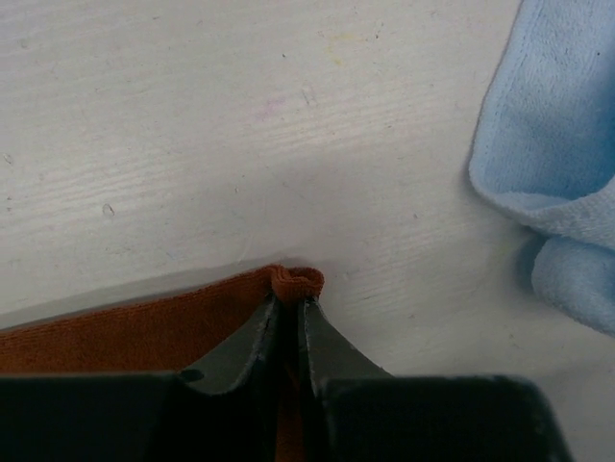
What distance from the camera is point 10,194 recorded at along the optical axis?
0.474 ft

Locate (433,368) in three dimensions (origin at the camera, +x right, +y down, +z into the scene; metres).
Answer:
(0.052, 0.058, 0.162)

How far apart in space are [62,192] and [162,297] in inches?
2.21

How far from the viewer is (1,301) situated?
0.496 ft

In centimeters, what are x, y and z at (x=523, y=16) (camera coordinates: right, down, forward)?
(7.8, -8.1, 13.8)

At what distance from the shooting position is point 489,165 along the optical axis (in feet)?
0.47

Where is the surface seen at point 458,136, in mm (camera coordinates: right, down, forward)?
(57, -38, 146)

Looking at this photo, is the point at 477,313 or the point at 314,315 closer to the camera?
the point at 314,315

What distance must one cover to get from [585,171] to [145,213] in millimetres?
171

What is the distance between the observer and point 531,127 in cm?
14.2

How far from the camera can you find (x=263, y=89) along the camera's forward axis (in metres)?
0.14

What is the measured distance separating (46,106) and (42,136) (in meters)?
0.01

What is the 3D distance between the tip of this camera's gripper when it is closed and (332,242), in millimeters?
26

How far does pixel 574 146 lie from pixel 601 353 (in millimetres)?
93

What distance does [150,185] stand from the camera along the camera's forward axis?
0.15 m

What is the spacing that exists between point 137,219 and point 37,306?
56 millimetres

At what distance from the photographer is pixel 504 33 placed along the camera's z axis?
0.14 meters

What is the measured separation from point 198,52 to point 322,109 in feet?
0.17

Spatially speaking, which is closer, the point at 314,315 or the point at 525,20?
the point at 314,315

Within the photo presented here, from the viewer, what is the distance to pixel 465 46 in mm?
141

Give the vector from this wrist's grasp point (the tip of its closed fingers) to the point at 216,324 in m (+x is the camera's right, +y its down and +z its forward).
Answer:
(-0.031, 0.012, 0.004)

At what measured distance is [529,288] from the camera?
6.19 inches

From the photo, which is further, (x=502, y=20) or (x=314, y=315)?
(x=502, y=20)

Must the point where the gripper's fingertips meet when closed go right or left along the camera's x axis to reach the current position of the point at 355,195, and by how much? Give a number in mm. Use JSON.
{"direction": "right", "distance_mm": 25}

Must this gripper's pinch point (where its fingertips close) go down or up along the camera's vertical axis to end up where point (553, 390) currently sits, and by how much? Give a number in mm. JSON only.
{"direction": "down", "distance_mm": 45}
